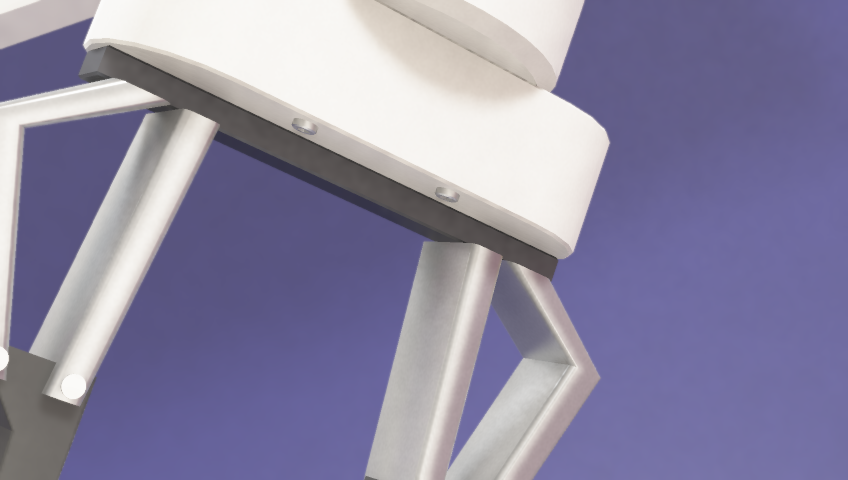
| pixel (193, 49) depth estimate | 279 millimeters |
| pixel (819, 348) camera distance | 1472 millimeters |
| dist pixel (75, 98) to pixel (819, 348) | 1278 millimeters |
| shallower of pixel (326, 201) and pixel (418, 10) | Pixel (418, 10) |
